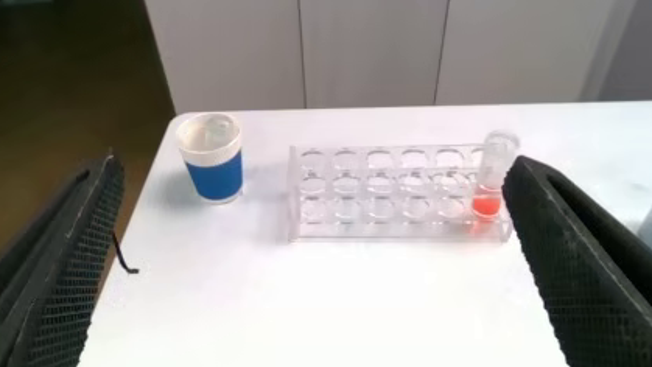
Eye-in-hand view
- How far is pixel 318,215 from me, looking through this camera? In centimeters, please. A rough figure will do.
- It's 56 cm away.
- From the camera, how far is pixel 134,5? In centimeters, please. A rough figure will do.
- About 290 cm from the camera.
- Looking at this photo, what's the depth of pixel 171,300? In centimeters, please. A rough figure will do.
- Around 51 cm.
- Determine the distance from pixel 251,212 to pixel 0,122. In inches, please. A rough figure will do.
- My estimate is 83 in.
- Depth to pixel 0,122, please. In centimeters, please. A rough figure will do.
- Around 214 cm.
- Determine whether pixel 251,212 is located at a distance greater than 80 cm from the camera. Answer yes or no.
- No.
